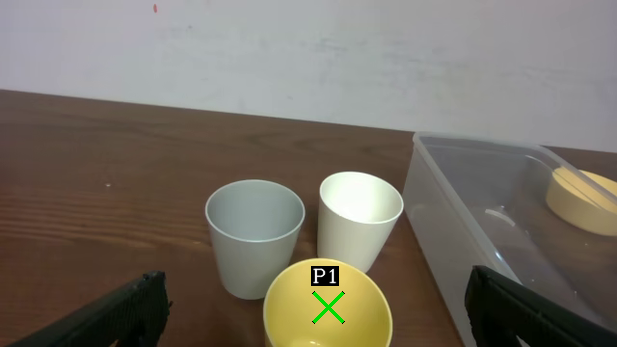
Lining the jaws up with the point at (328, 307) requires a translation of 13 millimeters to the right and 114 millimeters down.
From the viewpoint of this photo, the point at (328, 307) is 225 millimeters away.
